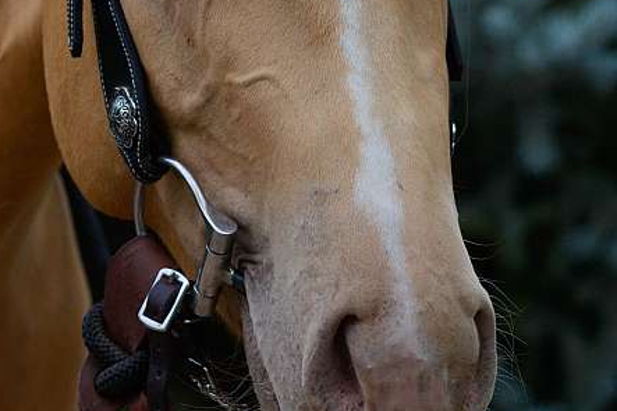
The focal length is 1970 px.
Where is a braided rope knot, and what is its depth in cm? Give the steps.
Position in the image: (113, 360)
Opposite edges: (88, 312), (133, 394)
Size in the image = √((133 - 88)² + (394 - 312)²) = 94 px
Physical size ≈ 6.0 cm
Depth = focal length × physical size / size in the image = 1970 × 6.0 / 94 = 125.7 cm
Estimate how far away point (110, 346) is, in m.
1.279
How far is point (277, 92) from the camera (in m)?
1.118
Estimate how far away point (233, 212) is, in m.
1.156
